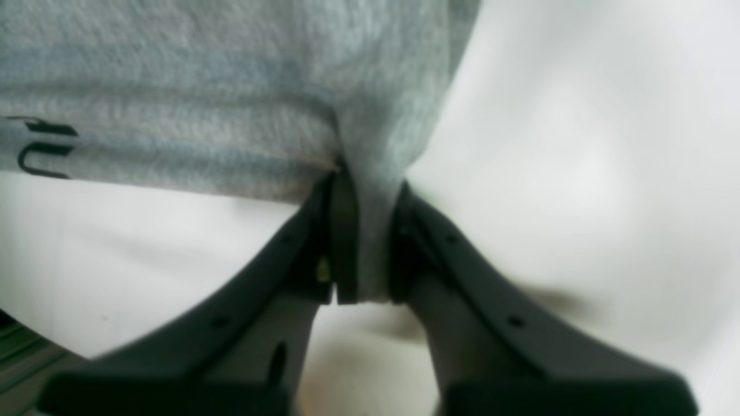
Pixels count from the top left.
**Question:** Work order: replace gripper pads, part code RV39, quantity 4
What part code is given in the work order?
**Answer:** The part code in the work order is RV39.

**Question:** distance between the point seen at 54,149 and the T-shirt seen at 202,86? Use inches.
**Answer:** approx. 3.2 inches

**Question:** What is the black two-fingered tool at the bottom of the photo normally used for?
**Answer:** Gripping and holding objects

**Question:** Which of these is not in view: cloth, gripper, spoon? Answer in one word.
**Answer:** Spoon

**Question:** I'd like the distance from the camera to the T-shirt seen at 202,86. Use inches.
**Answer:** approx. 4.8 inches

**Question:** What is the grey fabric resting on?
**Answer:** A white surface

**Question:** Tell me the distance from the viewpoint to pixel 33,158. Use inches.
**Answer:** approx. 5.5 inches

